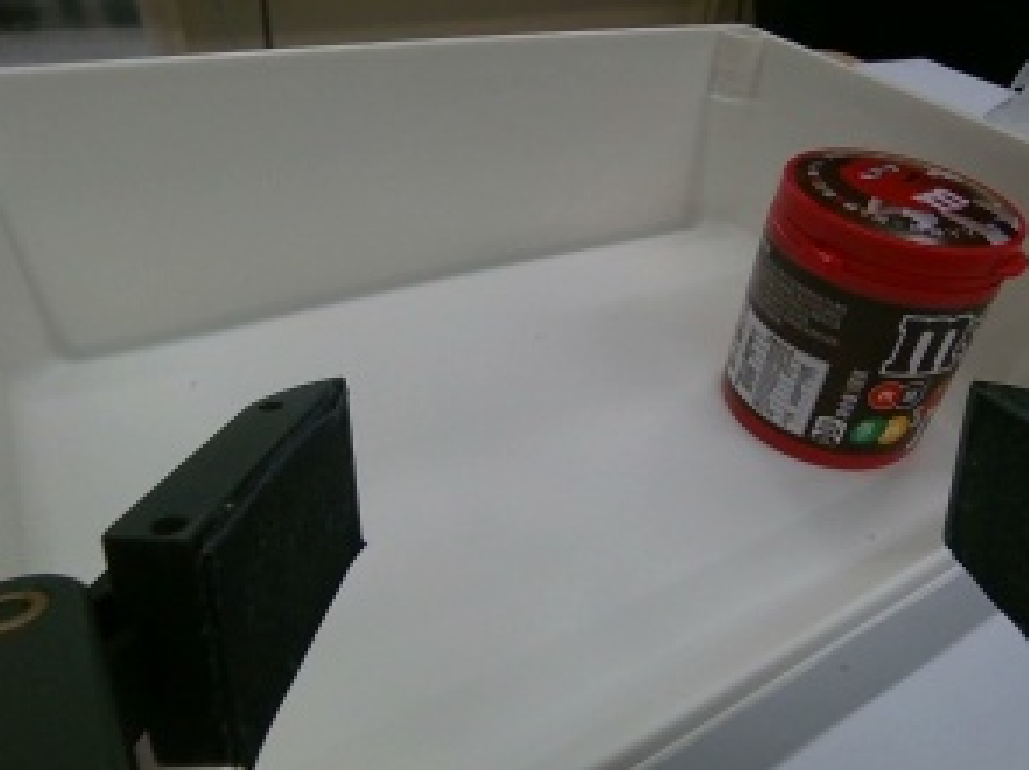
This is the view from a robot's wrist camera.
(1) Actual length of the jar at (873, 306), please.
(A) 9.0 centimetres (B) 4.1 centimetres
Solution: A
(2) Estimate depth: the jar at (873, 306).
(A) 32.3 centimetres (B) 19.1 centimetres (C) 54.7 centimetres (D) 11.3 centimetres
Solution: B
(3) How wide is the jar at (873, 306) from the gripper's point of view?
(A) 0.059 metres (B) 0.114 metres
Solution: A
